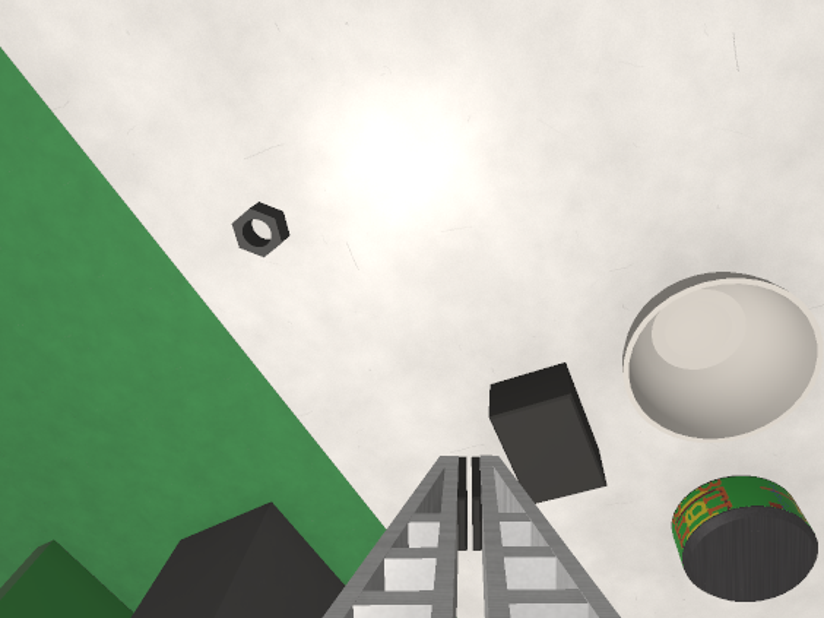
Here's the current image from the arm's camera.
- the block at <547, 434> left/right of gripper: Right
- the can at <744, 539> from gripper fingertips: 31.0 centimeters
- remaining TCP advance to the spot at pixel <519, 233>: 19.7 centimeters
- claw alignment to the nut: 12.5 centimeters left; 4.6 centimeters up
